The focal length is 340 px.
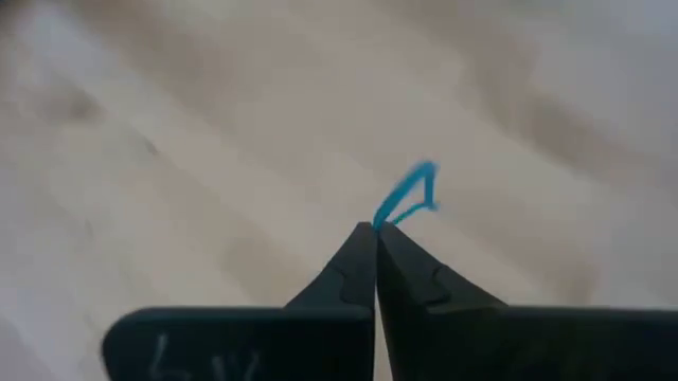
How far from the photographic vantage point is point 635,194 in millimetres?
263

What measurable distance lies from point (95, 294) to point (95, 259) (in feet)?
0.095

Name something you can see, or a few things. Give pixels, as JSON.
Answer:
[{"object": "small blue rubber band", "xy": [409, 196]}]

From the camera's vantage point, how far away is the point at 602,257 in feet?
0.828

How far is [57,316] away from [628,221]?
0.457 m

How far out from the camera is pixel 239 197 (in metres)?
0.293

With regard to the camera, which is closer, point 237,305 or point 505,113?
point 237,305

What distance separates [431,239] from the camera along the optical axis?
0.879 feet

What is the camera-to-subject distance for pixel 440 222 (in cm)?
27.1

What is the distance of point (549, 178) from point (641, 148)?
0.077 meters

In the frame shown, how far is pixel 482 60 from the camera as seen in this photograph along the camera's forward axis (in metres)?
0.307

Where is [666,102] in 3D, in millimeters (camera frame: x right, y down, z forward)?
(270, -71, 280)

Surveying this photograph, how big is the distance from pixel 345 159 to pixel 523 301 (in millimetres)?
173

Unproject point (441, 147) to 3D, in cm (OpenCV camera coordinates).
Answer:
(8.7, -3.5, 28.8)

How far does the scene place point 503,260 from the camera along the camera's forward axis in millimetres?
258

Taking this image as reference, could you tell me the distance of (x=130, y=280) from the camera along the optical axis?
0.281m

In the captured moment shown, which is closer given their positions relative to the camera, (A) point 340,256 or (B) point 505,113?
(A) point 340,256

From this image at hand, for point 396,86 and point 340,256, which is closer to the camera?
point 340,256
